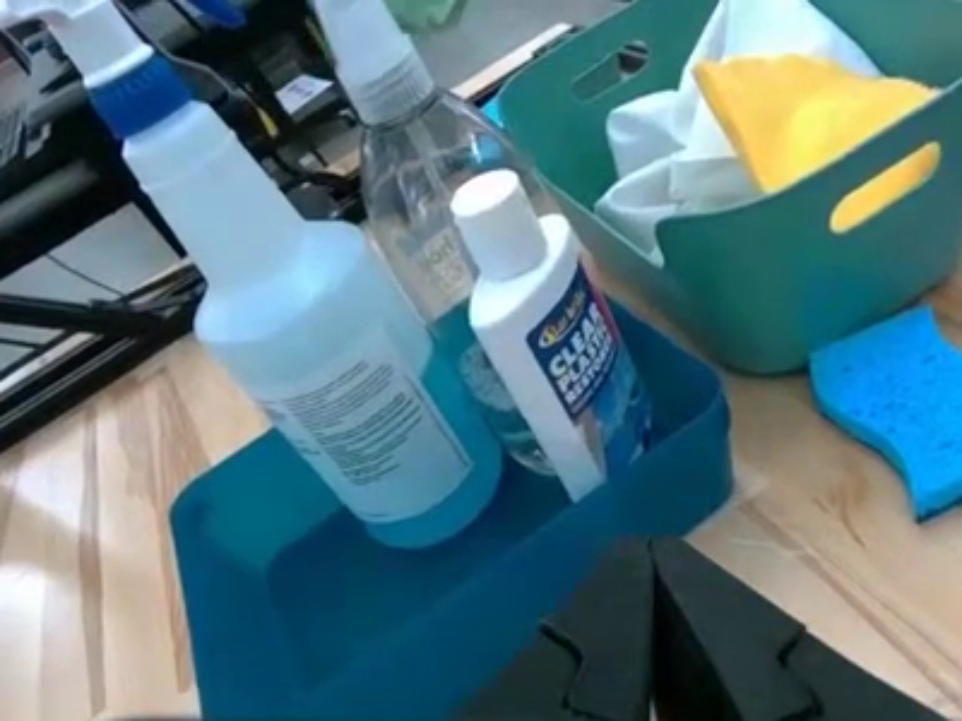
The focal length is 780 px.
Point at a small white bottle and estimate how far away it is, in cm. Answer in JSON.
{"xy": [539, 316], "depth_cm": 28.3}
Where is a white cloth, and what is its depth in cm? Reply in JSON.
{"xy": [684, 176], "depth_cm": 42.8}
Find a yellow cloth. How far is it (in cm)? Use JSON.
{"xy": [797, 106], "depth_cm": 40.3}
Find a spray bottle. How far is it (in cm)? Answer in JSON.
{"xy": [311, 330], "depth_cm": 32.4}
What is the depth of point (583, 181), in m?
0.550
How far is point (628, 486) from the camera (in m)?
0.327
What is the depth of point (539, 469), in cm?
41.7
